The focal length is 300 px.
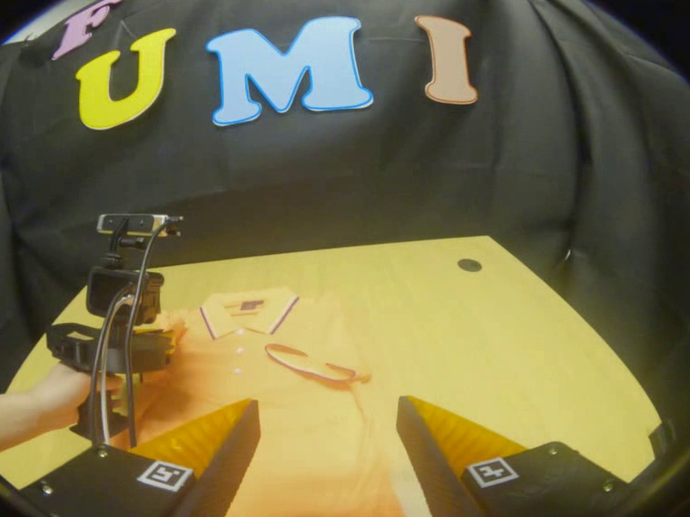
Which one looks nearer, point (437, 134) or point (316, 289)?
point (316, 289)

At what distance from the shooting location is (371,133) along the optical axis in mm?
573

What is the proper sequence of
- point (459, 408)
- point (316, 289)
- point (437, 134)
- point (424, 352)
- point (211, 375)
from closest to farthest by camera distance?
1. point (459, 408)
2. point (211, 375)
3. point (424, 352)
4. point (316, 289)
5. point (437, 134)

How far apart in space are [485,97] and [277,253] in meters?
0.683

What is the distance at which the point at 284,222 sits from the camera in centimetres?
63.6

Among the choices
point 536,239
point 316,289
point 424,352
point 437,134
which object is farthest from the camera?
point 536,239

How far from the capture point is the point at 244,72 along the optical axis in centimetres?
46.3

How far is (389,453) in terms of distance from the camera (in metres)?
0.228

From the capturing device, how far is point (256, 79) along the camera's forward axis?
0.477m

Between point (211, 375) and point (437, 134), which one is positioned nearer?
point (211, 375)

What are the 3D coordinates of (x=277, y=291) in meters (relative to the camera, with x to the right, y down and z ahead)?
(-0.123, 0.068, 0.518)

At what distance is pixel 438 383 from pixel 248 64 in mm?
723

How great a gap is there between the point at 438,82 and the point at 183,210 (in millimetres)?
668

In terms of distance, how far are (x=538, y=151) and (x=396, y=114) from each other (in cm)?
40.6

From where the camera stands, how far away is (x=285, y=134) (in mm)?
547

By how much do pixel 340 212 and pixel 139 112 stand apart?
55.1cm

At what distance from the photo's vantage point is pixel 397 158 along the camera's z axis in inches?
23.98

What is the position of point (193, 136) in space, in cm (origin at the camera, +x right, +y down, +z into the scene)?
(-31.4, -30.3, 51.0)

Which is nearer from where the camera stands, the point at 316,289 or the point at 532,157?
the point at 316,289

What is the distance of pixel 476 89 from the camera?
541mm

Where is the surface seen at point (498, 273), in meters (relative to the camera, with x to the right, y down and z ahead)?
(0.313, 0.029, 0.531)

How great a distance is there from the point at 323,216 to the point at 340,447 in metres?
0.523

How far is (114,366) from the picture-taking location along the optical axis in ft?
0.562
